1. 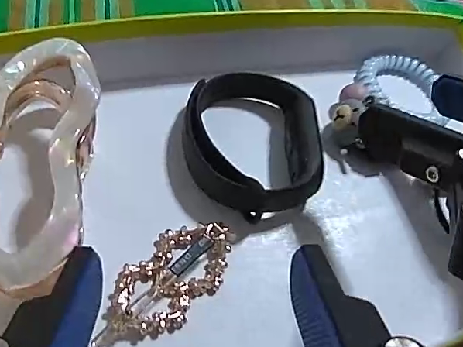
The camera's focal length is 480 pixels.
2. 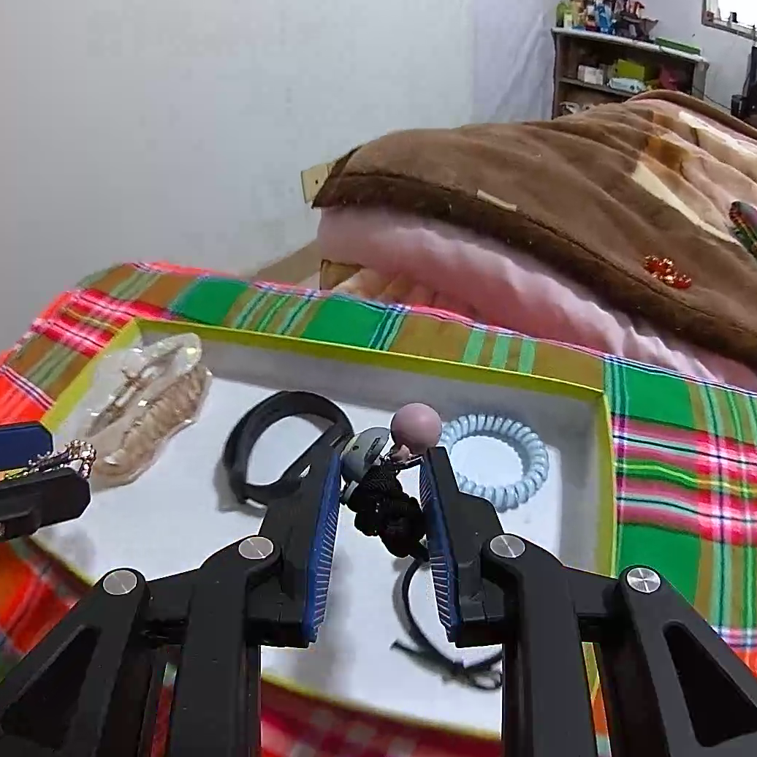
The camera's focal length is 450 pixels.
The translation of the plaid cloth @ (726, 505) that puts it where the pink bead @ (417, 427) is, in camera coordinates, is 163 millimeters left, 56 millimeters up and 37 millimeters back.
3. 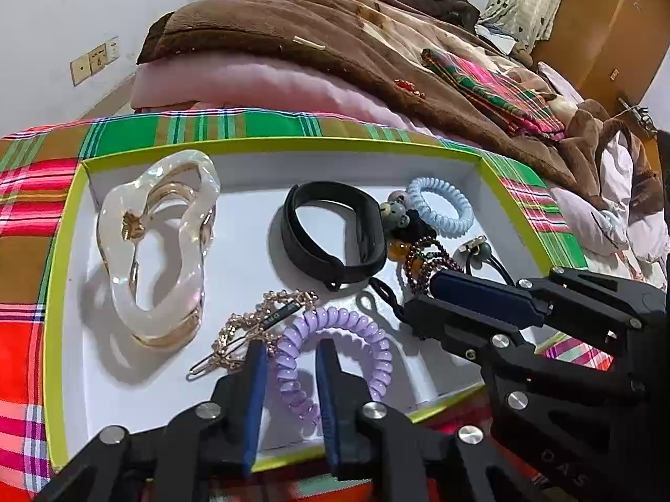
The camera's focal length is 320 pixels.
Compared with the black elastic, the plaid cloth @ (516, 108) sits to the right in the photo.
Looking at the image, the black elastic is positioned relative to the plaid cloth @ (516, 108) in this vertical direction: down.
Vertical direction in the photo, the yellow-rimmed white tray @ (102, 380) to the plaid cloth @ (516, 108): up.
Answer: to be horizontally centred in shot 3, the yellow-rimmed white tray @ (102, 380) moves right.
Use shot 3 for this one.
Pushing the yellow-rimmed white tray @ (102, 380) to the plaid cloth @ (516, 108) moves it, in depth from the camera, farther
